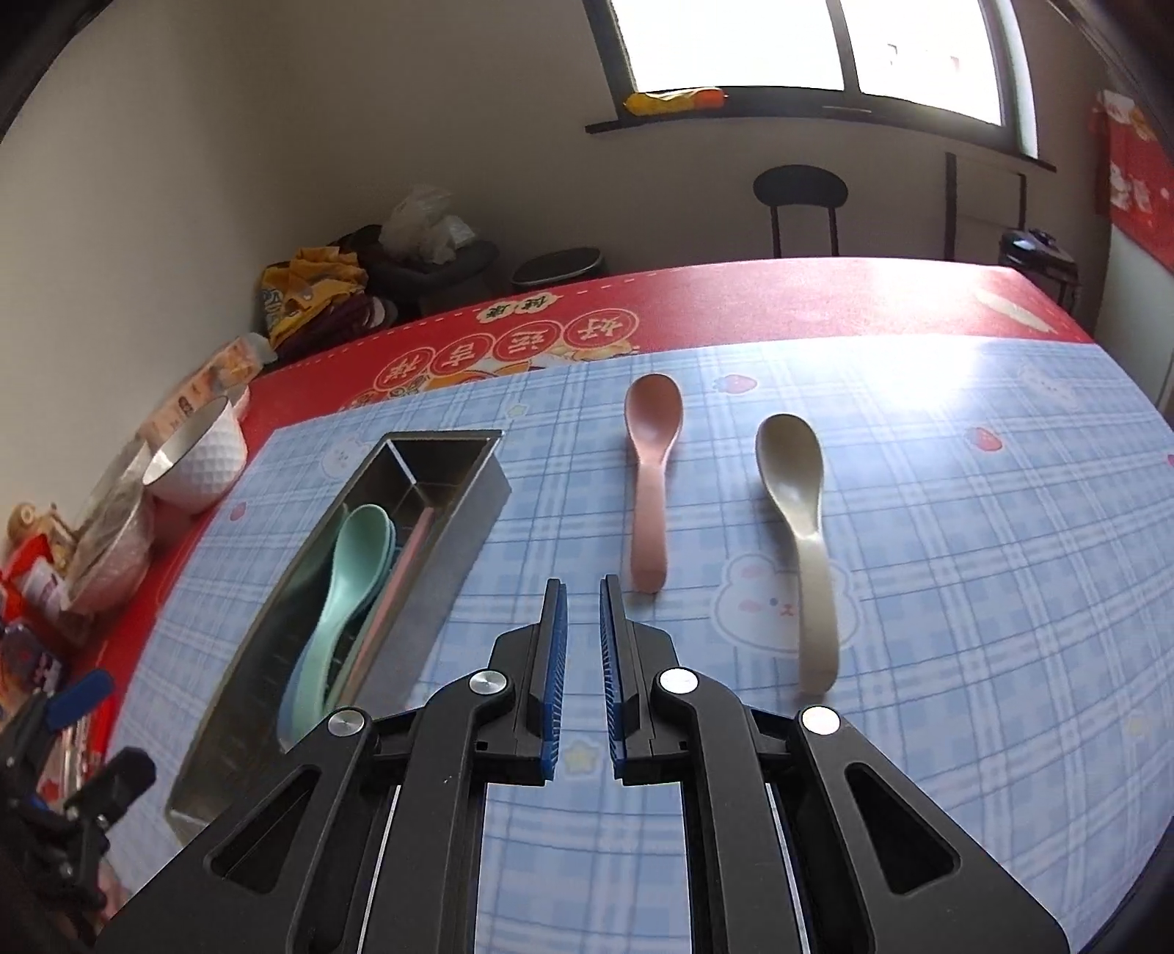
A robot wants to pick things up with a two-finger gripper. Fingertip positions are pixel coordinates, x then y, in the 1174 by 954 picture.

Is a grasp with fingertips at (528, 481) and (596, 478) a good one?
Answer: No

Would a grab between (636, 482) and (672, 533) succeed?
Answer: No

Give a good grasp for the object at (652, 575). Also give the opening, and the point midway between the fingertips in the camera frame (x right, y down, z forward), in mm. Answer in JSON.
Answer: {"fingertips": [[616, 475], [691, 472]], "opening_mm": 42, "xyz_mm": [41, -8, 248]}

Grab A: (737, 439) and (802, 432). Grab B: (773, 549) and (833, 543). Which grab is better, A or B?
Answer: B

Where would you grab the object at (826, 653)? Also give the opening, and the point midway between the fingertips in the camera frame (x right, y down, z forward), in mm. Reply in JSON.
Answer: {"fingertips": [[763, 547], [840, 536]], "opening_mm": 39, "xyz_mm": [104, 25, 192]}

